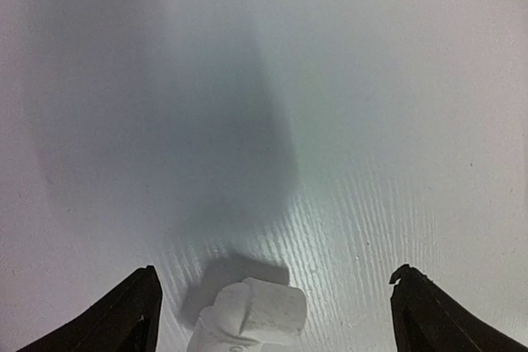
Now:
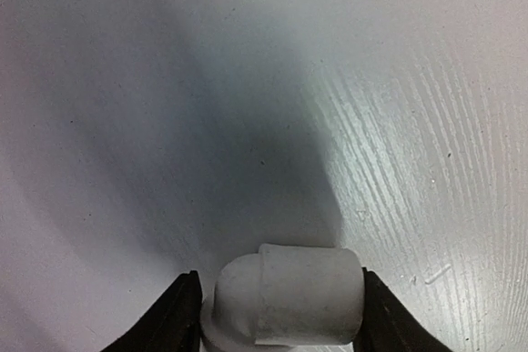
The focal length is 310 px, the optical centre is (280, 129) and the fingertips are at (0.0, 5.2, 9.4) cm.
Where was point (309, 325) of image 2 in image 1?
[276, 323]
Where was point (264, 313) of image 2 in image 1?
[252, 311]
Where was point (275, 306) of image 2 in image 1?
[258, 308]
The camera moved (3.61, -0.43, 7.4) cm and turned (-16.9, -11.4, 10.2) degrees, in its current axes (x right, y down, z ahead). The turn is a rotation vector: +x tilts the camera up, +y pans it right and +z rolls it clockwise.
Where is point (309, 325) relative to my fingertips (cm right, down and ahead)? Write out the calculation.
Same point in image 1: (276, 323)
Lens distortion: too large to triangulate
Estimated depth ≈ 7.4 cm
Right of the camera ≈ 0.8 cm
Down from the camera ≈ 5.5 cm
Offset = (right, down, depth) − fingertips = (0.8, 5.5, 7.4) − (0.0, 5.2, 9.4) = (0.8, 0.3, -2.0) cm
Between the fingers? yes
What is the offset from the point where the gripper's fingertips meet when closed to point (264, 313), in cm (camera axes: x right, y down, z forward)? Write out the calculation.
Same point in image 1: (252, 311)
Lens distortion: too large to triangulate
Estimated depth ≈ 7.4 cm
Right of the camera ≈ -0.4 cm
Down from the camera ≈ 5.0 cm
Offset = (right, down, depth) − fingertips = (-0.4, 5.0, 7.4) − (0.0, 5.2, 9.4) = (-0.4, -0.2, -2.0) cm
Between the fingers? yes
